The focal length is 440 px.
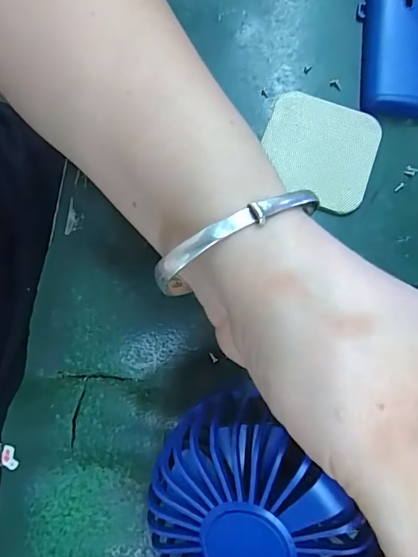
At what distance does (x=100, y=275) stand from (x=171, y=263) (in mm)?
101

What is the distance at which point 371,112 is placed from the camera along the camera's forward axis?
250mm

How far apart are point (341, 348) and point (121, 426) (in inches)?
5.40

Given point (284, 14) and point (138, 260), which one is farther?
point (284, 14)

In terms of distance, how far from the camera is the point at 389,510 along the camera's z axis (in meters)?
0.11

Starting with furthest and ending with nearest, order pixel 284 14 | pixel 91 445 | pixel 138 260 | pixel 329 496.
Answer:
pixel 284 14 → pixel 138 260 → pixel 91 445 → pixel 329 496

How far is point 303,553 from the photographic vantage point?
15.1cm

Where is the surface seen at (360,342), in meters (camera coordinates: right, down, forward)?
(0.039, 0.016, 0.112)

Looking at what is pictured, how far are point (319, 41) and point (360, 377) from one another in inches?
9.36

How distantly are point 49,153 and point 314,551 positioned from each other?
379mm

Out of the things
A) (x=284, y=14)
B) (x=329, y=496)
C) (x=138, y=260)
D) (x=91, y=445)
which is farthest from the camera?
(x=284, y=14)

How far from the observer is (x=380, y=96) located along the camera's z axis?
244 mm

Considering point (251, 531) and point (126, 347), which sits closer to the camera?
point (251, 531)

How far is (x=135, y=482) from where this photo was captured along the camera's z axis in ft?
0.71

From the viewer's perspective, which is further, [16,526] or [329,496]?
[16,526]

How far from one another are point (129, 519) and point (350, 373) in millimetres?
155

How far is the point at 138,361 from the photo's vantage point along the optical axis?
22.7 centimetres

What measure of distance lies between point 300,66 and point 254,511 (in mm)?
240

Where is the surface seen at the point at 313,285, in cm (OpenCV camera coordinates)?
(2.9, 0.2, 12.0)

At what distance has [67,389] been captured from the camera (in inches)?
8.67

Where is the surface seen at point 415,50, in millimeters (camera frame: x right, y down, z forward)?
(125, -138, 251)

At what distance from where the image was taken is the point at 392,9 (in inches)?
9.93

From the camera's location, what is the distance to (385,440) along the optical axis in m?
0.11
